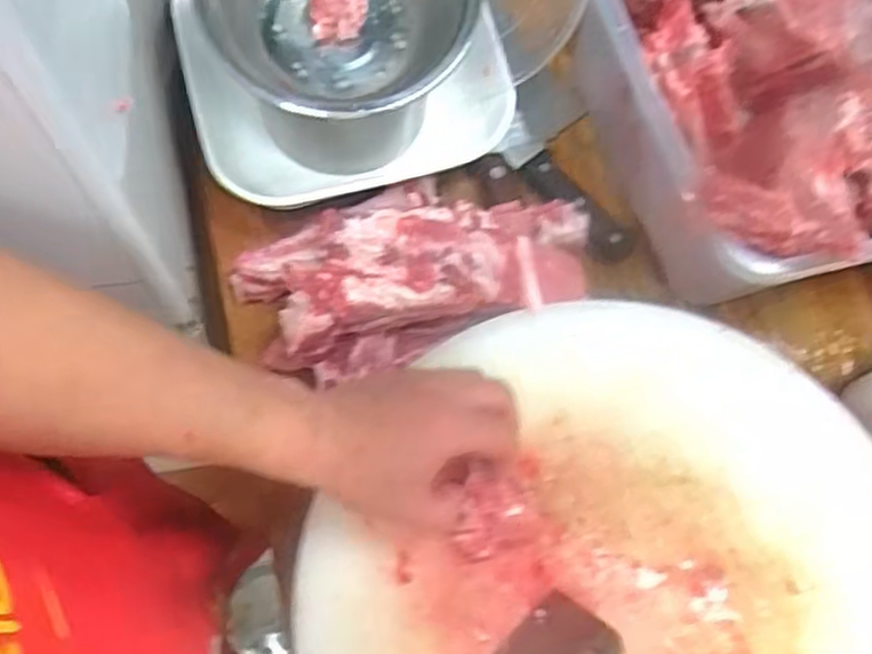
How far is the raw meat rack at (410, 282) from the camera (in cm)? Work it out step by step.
Edge pixels: (277, 317), (586, 215)
True size ≈ 24.5 cm
Size in pixels = √((586 - 277)² + (317 - 215)²) = 325 px
Focal length ≈ 830 px
Depth = focal length × true size / size in pixels = 830 × 24.5 / 325 = 62.6 cm
